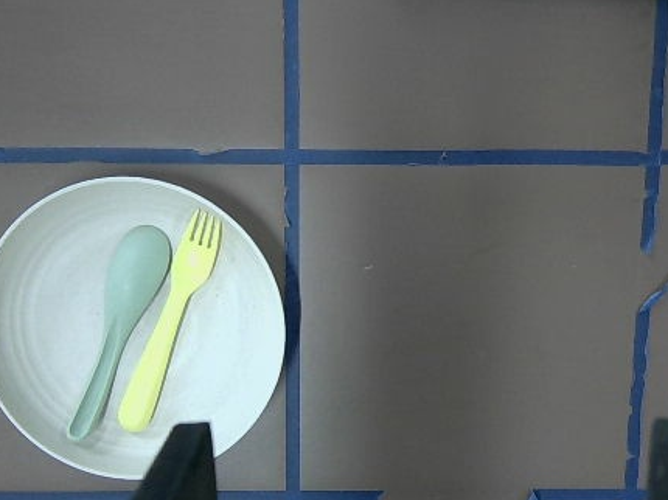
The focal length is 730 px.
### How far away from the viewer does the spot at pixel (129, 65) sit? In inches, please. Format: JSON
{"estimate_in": 18.6}

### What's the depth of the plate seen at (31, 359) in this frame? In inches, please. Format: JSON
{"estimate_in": 19.8}

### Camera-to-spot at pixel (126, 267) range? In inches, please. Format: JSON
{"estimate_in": 19.0}

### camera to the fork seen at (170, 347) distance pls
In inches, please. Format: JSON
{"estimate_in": 19.2}

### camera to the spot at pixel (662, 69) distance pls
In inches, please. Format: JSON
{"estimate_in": 18.0}

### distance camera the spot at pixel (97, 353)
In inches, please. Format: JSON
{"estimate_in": 19.7}

